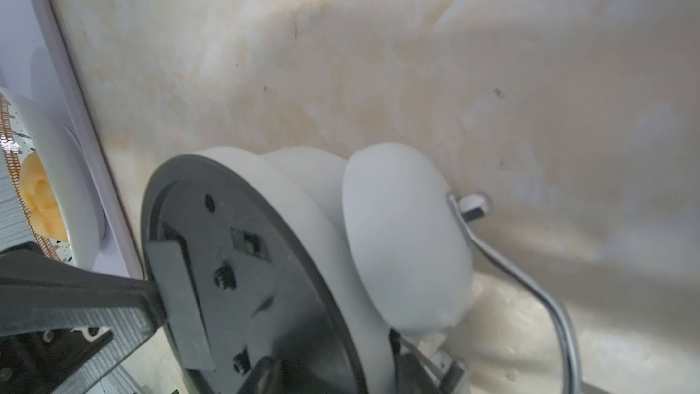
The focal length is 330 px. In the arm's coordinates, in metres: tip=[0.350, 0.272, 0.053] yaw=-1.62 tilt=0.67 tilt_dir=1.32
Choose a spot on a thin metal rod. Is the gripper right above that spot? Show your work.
Thin metal rod: pixel (528, 282)
Spot straight below the gripper: (355, 357)
Error right in the image ≈ 0.035 m
Error up in the image ≈ 0.017 m
Image right, in the arm's axes = (cos(yaw), sin(yaw)) = (cos(-1.62), sin(-1.62)) = (-0.049, -0.999)
Image up, in the arm's axes = (-sin(yaw), cos(yaw)) = (0.999, -0.049)
Move = error right * image right + error up * image up = 0.035 * (-0.049, -0.999) + 0.017 * (0.999, -0.049) = (0.015, -0.036) m
New position = tip + move = (0.350, 0.272) + (0.015, -0.036) = (0.365, 0.236) m
Length of the move = sqrt(0.015^2 + (-0.036)^2) = 0.039 m
Lined up (within 0.02 m)? 0.039 >= 0.02, so no
